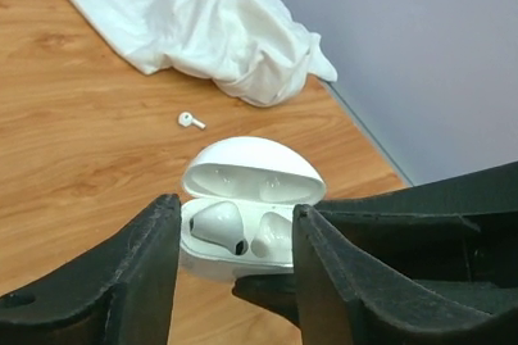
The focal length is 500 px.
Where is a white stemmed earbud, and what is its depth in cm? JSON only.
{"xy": [218, 223], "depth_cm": 15.2}
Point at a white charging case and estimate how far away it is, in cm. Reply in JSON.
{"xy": [251, 172], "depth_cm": 15.3}
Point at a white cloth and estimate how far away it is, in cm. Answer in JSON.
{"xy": [212, 27], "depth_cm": 58.3}
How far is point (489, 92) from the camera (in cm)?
66.7
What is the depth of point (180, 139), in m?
0.546
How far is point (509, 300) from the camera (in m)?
0.158
